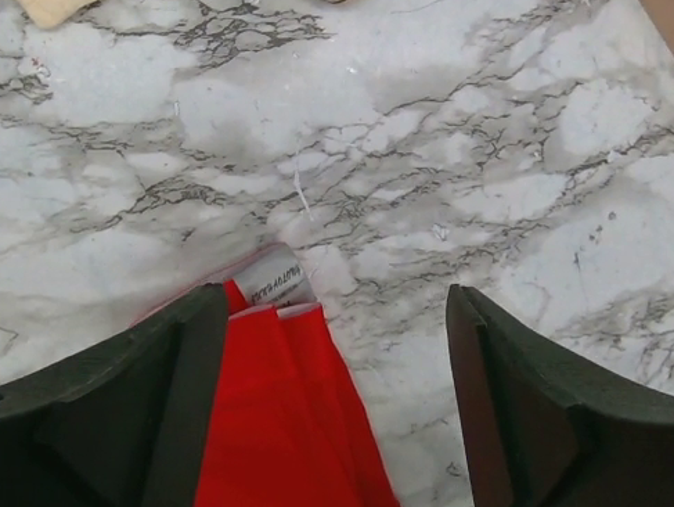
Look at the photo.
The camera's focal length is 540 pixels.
Along the viewing direction, how far away is the point at x=173, y=3, in inches? Round it. Tell me briefly. -> The camera is 9 inches from the point at x=173, y=3.
distance the point at x=550, y=100 and the point at x=105, y=186
(in inches) Round it. Tell me briefly. -> The distance is about 9 inches.
The point at x=105, y=186 — depth, in inches? Round it. Tell me briefly. -> Around 9 inches.
Depth to the point at x=505, y=406, please. (in inches) Round it. Tell me briefly. -> Its depth is about 4 inches.
